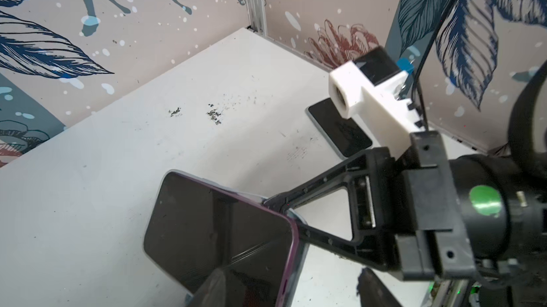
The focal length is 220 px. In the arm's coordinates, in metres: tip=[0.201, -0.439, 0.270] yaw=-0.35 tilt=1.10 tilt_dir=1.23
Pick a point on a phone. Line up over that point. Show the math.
Phone: at (215, 243)
Spot straight below the gripper: (289, 295)
Error right in the image: about -0.052 m
Error up in the image: about 0.031 m
Image right, in the arm's axes = (cos(yaw), sin(yaw)) = (cos(-0.35), sin(-0.35)) = (0.939, -0.343)
Image up, in the arm's axes = (-sin(yaw), cos(yaw)) = (0.343, 0.939)
Move = error right * image right + error up * image up = -0.052 * (0.939, -0.343) + 0.031 * (0.343, 0.939) = (-0.038, 0.047) m
Target = tip + move = (0.201, -0.439) + (-0.038, 0.047) = (0.163, -0.392) m
Length of the move = sqrt((-0.038)^2 + 0.047^2) = 0.060 m
Lined up to begin with (within 0.02 m)? 0.060 >= 0.02, so no
